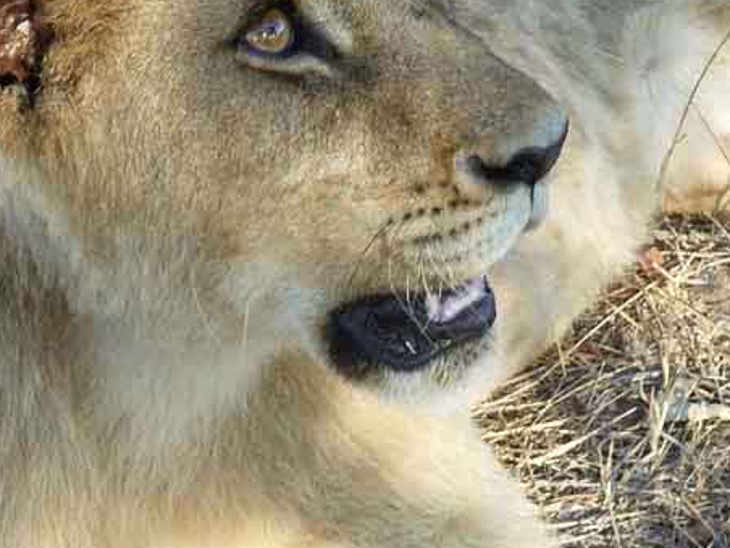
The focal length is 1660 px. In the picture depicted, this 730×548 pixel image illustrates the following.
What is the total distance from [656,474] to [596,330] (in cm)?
46

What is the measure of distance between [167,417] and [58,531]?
27 centimetres

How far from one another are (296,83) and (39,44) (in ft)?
1.25

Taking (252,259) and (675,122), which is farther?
(675,122)

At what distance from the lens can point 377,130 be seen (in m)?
2.45

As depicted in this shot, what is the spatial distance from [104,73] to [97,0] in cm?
11

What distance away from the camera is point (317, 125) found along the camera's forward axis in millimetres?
2449

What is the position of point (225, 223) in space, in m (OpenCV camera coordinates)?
(-0.21, -0.08, 2.51)

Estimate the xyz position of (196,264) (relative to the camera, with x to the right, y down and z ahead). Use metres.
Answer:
(-0.26, -0.01, 2.55)

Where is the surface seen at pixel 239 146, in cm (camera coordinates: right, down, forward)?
(-19, -19, 245)

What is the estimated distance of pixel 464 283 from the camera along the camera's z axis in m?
2.61

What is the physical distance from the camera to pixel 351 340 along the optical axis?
2651 mm

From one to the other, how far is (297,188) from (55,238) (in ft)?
1.31

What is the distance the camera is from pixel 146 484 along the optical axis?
289 centimetres

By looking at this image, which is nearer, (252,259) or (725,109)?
(252,259)

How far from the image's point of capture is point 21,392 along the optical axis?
270 cm

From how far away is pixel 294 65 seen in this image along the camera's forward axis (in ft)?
8.06

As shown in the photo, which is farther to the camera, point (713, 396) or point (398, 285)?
point (713, 396)

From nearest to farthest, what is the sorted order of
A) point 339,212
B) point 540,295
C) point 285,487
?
point 339,212
point 285,487
point 540,295

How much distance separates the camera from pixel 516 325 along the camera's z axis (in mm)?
3580

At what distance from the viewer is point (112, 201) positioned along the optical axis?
2.50 m

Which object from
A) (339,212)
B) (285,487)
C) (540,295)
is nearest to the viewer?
(339,212)

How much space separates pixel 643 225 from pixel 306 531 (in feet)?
4.41
